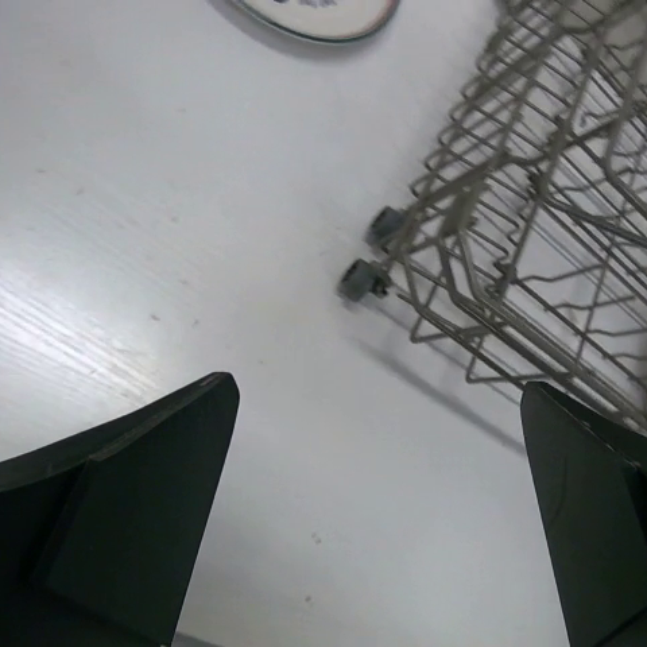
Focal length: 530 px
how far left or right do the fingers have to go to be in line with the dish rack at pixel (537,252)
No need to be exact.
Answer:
Right by 14cm.
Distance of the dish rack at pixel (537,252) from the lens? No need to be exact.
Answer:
52cm.
